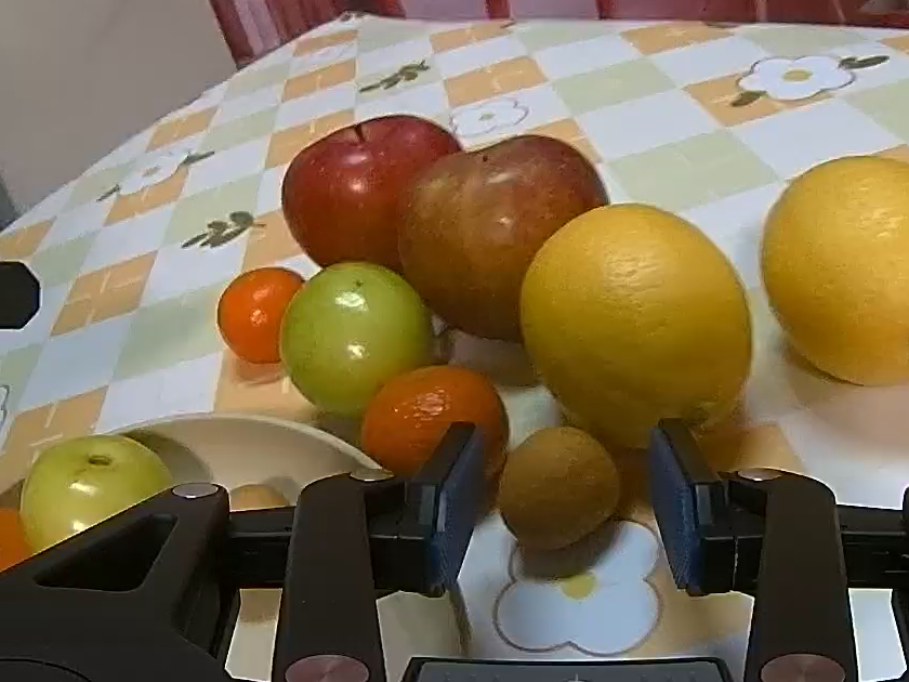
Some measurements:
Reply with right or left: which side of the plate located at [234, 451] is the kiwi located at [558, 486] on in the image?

Right.

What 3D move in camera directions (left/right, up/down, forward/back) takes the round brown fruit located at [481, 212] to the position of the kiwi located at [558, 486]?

0.9 inches right, 2.5 inches down and 2.0 inches back.

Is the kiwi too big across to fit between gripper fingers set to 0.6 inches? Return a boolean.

True

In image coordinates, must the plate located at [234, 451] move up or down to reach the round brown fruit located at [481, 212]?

Up.

